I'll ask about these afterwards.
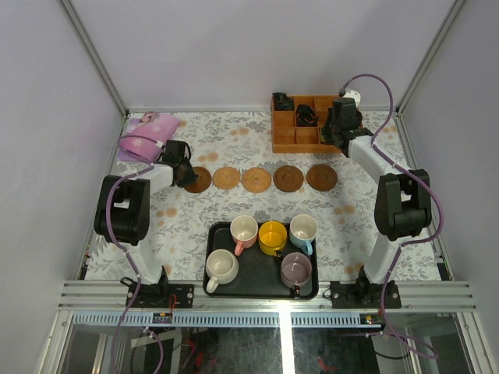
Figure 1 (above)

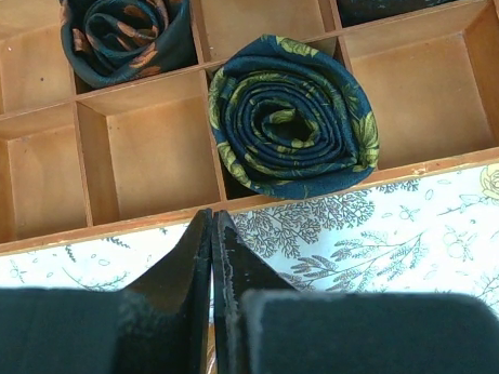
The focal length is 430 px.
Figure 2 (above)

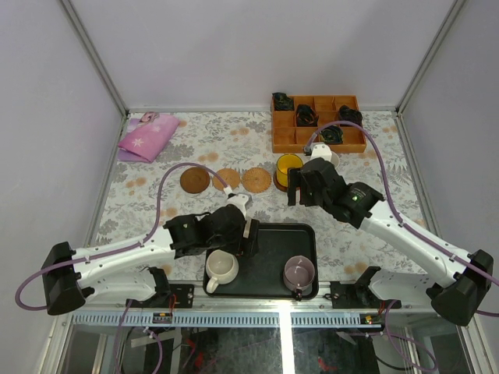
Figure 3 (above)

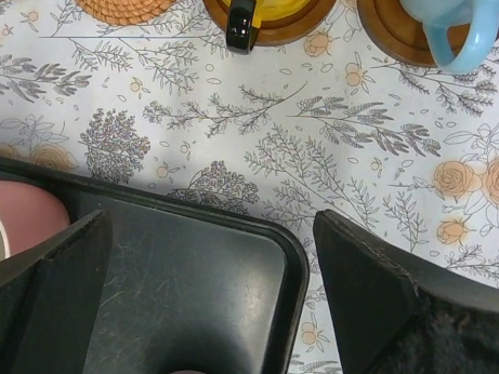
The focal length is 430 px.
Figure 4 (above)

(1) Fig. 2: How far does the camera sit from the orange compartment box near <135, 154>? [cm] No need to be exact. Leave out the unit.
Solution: 30
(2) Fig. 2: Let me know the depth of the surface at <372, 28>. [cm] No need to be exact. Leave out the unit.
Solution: 25
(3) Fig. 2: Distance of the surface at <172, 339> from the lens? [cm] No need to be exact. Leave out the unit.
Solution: 5
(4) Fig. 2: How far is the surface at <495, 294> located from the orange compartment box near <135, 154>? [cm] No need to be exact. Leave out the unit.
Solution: 25
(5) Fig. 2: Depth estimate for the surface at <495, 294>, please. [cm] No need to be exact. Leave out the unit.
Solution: 27
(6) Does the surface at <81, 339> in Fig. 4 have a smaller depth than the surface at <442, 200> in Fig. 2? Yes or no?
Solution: yes
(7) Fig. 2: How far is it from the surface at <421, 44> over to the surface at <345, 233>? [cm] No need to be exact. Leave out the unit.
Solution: 13
